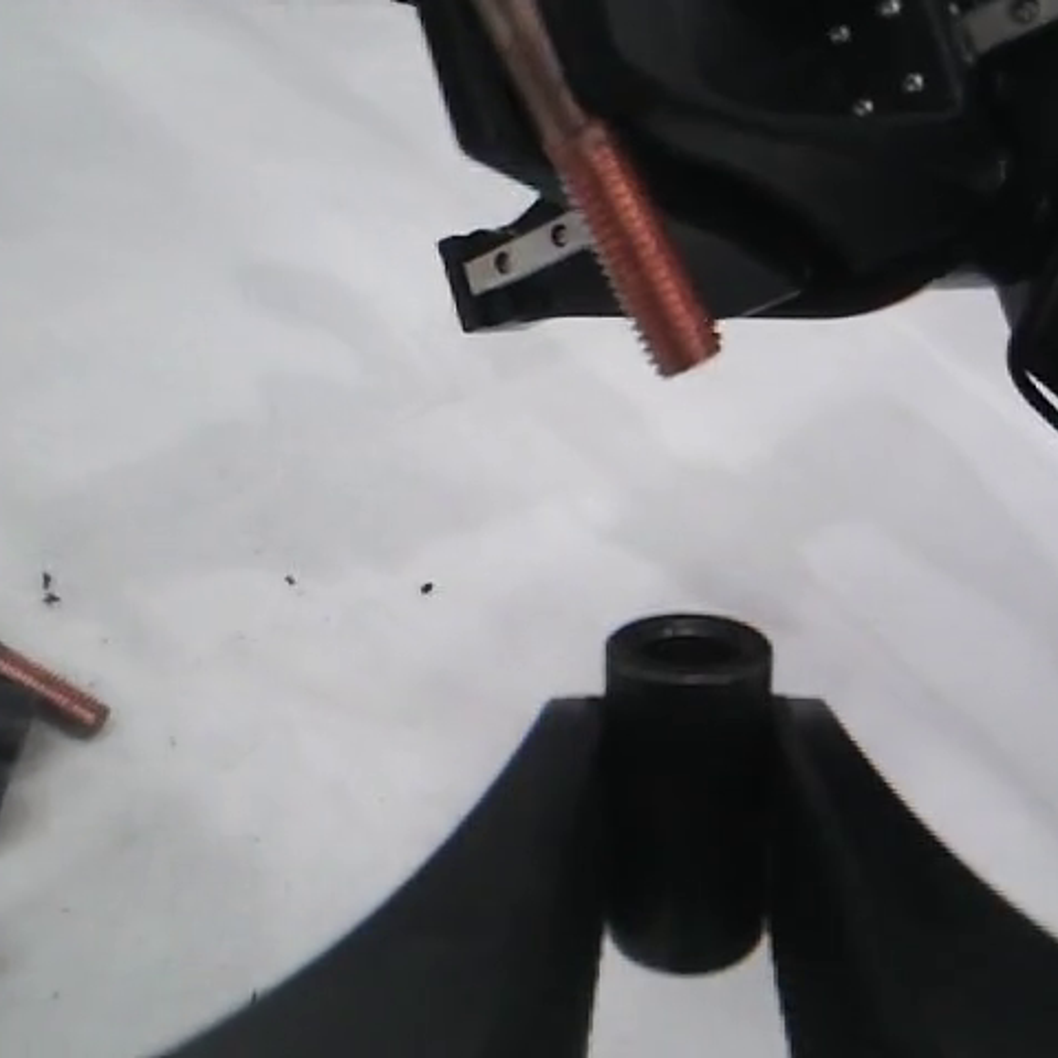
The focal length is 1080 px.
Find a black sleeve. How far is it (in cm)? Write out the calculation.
Location: (684, 821)
Endpoints: (688, 616), (688, 975)
Size in the image = 975 − 616 = 359 px
Physical size ≈ 3.5 cm
Distance = focal length × physical size ÷ size in the image = 1080 × 3.5 ÷ 359 = 10.5 cm
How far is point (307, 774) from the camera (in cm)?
27.3
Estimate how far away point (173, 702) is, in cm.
26.9
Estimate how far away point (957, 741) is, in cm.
41.8
